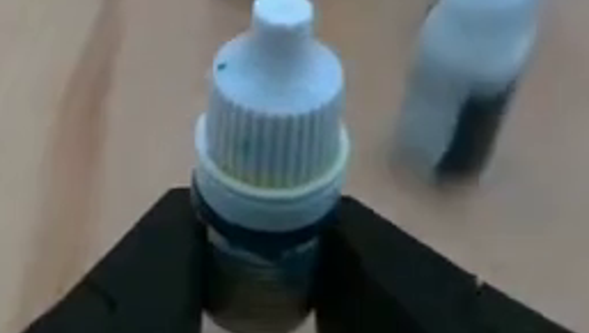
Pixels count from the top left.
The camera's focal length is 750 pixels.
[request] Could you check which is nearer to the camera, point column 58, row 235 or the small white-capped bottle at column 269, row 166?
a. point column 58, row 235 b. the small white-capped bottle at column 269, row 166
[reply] b.
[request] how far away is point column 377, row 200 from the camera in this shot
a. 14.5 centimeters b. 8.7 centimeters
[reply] a.
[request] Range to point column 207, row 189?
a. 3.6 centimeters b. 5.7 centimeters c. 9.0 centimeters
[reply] c.
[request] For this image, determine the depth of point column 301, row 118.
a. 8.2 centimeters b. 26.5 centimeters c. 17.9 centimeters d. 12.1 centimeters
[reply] a.
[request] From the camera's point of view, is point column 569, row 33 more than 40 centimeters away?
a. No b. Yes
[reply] a.
